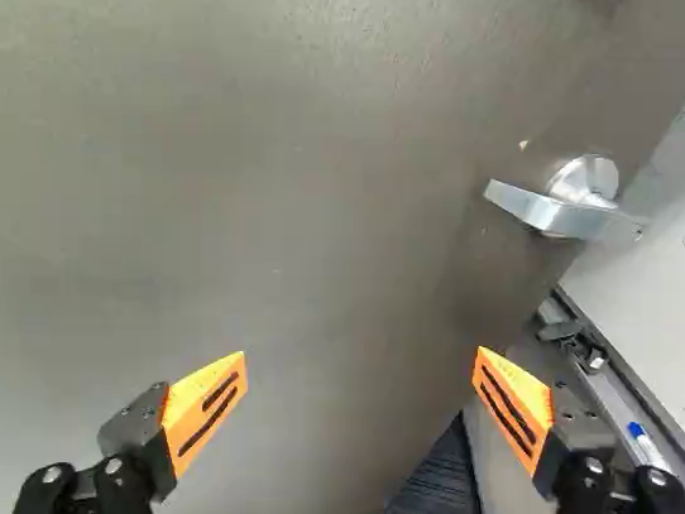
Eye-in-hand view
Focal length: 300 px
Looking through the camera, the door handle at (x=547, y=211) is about 228 millimetres away.
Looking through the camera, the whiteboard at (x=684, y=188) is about 579 millimetres away.
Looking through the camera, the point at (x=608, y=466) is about 96 millimetres away.
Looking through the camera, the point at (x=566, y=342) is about 688 millimetres away.
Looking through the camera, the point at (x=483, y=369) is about 164 millimetres away.
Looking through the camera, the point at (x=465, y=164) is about 244 millimetres away.
